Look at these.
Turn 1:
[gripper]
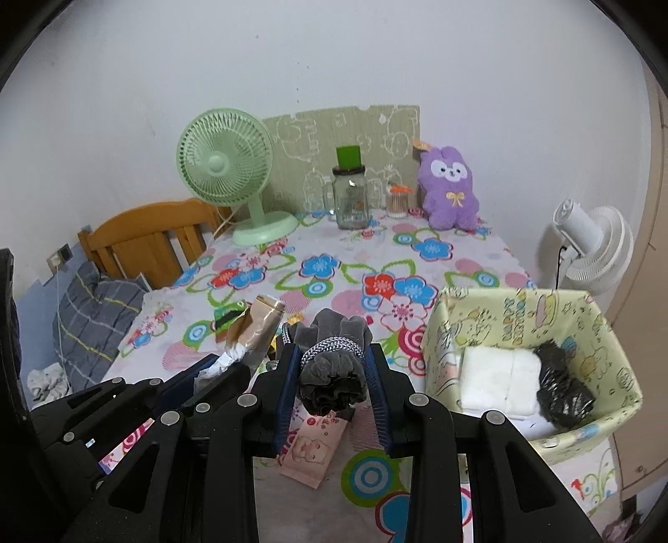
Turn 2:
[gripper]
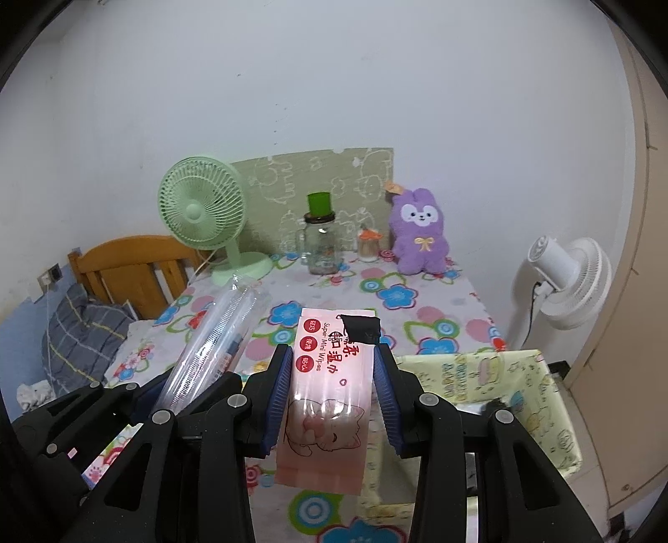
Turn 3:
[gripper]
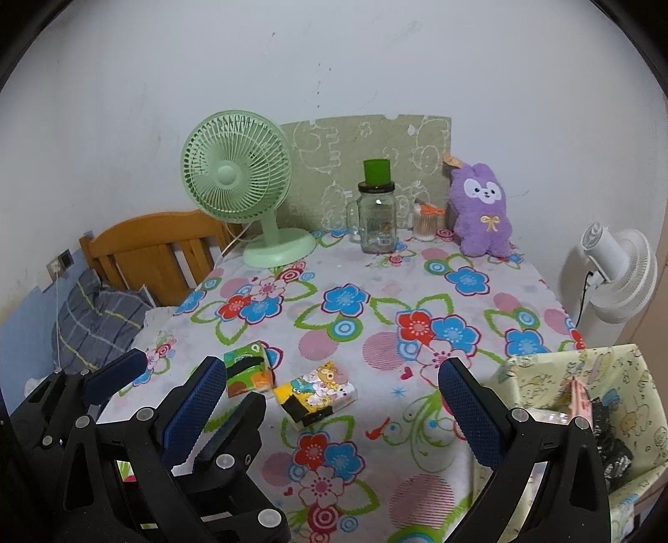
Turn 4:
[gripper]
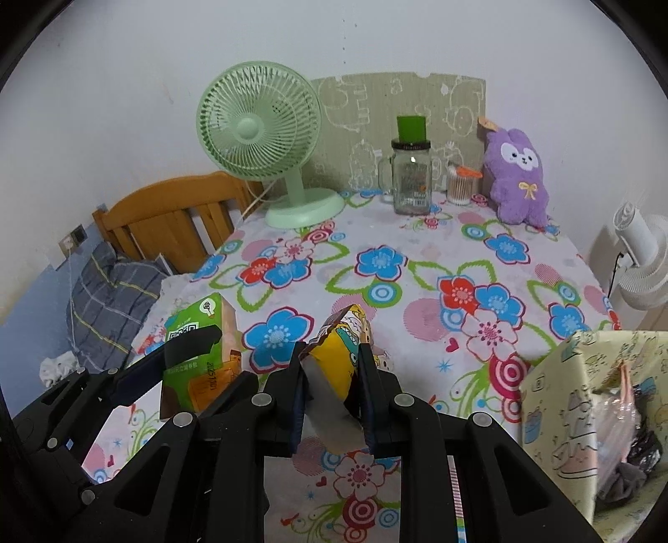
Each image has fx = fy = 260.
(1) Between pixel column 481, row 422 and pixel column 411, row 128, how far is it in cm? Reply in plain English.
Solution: distance from pixel column 411, row 128 to pixel column 481, row 422 is roughly 43.4 cm
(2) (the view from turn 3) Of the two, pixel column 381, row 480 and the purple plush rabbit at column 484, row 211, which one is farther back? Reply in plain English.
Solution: For pixel column 381, row 480 versus the purple plush rabbit at column 484, row 211, the deeper object is the purple plush rabbit at column 484, row 211.
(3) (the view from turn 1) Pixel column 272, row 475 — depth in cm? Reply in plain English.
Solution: In camera coordinates, pixel column 272, row 475 has a depth of 18.3 cm.
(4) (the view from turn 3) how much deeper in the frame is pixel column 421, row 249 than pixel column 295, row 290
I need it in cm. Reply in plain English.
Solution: From the camera, pixel column 421, row 249 is more distant than pixel column 295, row 290 by 7.1 cm.
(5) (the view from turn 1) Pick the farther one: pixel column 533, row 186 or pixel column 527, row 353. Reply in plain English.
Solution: Looking at pixel column 533, row 186 and pixel column 527, row 353, the one further back is pixel column 533, row 186.
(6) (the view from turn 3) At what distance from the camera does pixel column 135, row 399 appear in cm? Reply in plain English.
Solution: The camera sees pixel column 135, row 399 at a depth of 25.7 cm.
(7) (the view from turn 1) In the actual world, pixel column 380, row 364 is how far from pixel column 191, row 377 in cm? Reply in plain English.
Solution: Pixel column 380, row 364 and pixel column 191, row 377 sit about 9.1 cm from each other.
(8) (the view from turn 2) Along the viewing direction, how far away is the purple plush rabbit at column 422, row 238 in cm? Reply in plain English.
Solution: From the lens, the purple plush rabbit at column 422, row 238 is about 54.4 cm away.
